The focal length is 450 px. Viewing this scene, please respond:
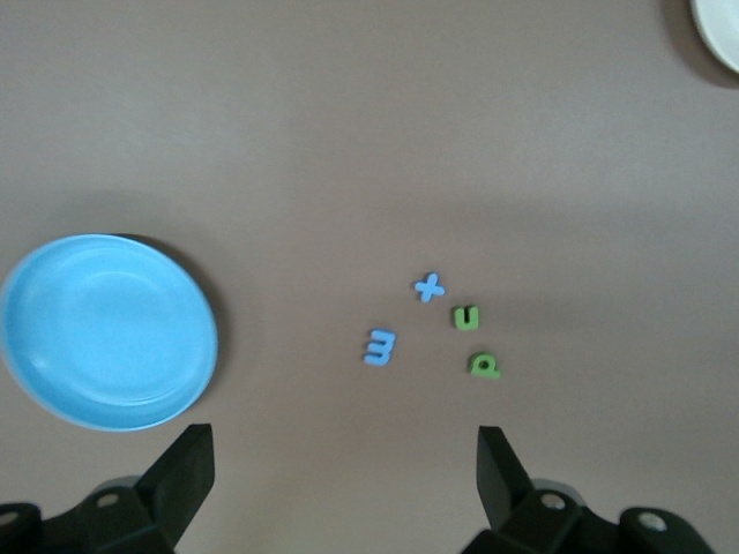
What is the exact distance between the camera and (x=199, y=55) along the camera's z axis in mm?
391

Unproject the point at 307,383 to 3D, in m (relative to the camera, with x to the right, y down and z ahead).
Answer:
(-0.069, 0.107, 0.469)

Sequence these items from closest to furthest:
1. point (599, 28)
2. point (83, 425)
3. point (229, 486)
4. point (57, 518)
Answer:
point (57, 518) < point (599, 28) < point (83, 425) < point (229, 486)

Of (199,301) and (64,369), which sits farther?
(64,369)

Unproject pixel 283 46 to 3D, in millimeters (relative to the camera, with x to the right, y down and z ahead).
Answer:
(-79, -208, 393)

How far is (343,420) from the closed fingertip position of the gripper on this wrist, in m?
0.330

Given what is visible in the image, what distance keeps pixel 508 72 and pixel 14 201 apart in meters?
0.472

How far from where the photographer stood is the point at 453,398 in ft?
1.583

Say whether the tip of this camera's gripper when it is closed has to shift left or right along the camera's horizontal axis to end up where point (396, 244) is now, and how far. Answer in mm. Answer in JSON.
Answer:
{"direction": "right", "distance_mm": 33}

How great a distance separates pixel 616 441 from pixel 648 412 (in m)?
0.048

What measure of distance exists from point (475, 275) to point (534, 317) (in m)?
0.080

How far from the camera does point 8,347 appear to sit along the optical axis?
16.51 inches

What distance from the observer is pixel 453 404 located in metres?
0.484

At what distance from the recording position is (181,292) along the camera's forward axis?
0.432 m

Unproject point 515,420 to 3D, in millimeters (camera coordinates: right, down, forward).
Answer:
(157, 153, 492)

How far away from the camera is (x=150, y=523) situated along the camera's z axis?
3.61 inches

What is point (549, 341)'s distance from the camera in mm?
473

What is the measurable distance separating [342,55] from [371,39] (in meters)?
0.029

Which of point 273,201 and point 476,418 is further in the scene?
point 476,418

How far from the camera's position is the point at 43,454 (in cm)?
47.3

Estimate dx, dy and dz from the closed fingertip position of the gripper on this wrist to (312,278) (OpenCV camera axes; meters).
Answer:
(-0.050, -0.065, 0.279)

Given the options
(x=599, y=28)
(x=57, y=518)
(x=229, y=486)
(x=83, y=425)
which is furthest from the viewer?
(x=229, y=486)

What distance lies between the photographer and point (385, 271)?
446mm

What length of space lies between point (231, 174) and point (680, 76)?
431 millimetres

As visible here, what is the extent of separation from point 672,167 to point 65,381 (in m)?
0.642

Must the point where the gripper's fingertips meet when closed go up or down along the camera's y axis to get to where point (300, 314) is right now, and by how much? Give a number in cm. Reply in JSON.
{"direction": "up", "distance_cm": 2.9}

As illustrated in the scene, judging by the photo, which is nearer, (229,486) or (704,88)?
(704,88)
